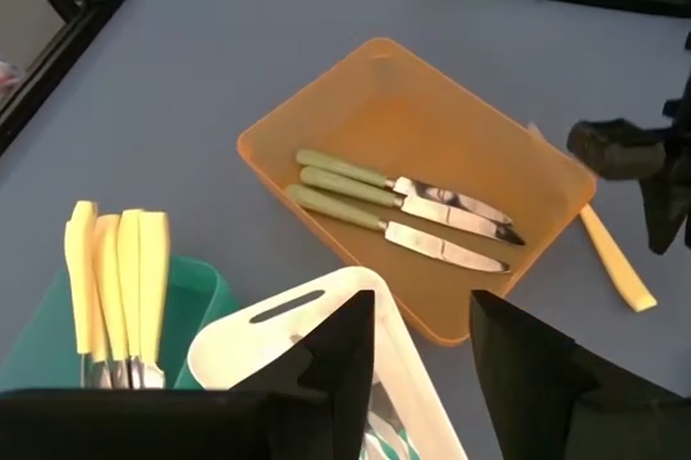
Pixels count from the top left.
Would pulling the pale green handle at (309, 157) toward the blade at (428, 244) mean dragging it to the right in the image?
Answer: Yes
If I put my fingers on the left side of the pale green handle, from the camera's view, are they between the pale green handle and the blade?
Answer: No
